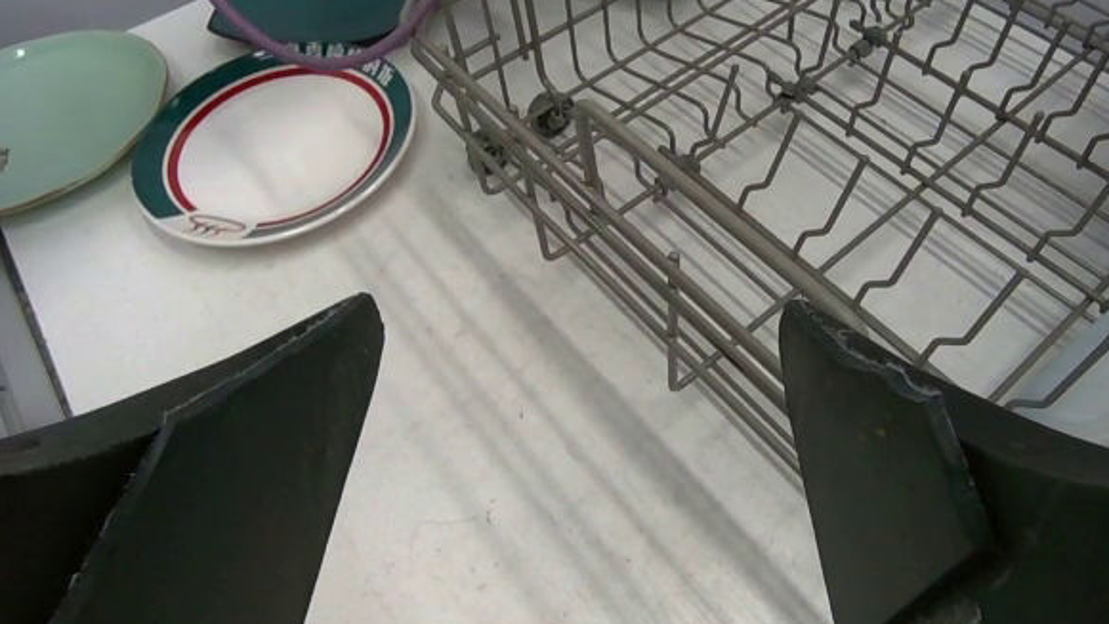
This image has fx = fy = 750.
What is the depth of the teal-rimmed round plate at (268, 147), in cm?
51.6
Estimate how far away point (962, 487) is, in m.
0.08
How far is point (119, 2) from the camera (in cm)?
66.5
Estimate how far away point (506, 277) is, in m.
0.47
